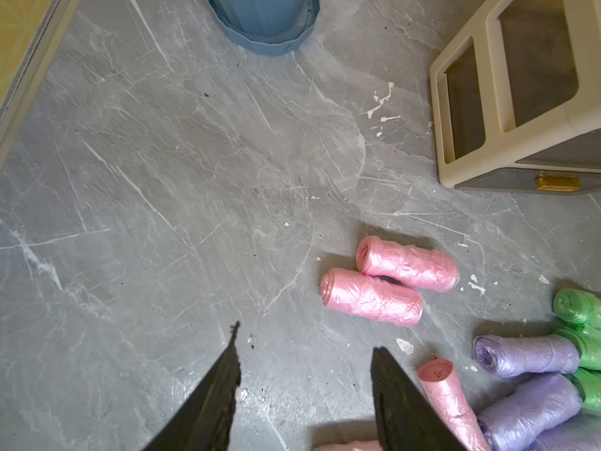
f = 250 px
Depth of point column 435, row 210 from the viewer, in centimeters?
30.7
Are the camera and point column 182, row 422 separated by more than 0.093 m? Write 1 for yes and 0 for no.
0
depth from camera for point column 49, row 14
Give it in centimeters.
28.6
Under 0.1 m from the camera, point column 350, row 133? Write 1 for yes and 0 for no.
0
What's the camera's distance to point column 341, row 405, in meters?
0.261
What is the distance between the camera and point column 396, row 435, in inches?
3.0
